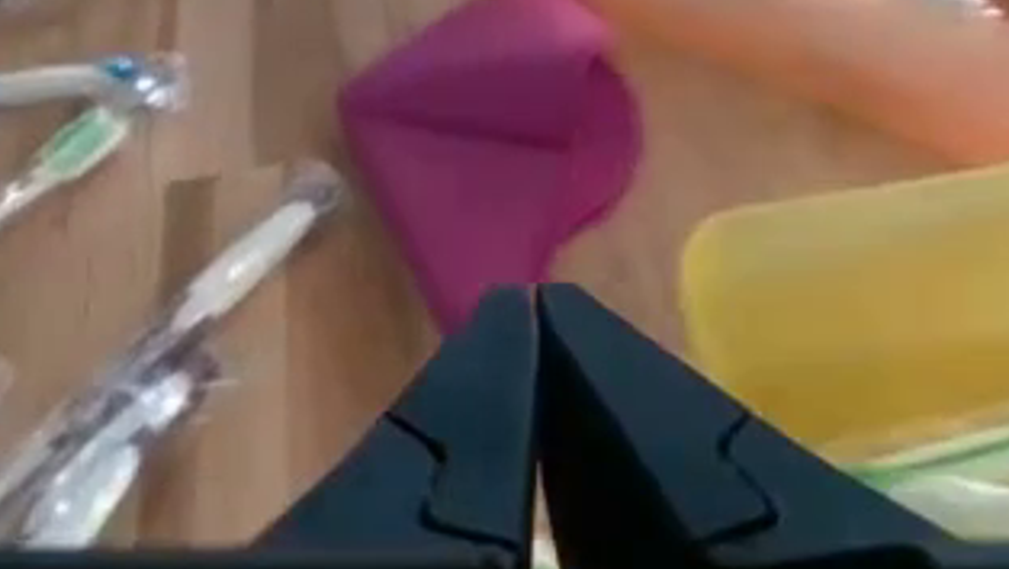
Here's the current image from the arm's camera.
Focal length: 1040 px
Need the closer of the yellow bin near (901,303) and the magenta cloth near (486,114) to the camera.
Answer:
the yellow bin
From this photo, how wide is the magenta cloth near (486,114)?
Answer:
94 mm
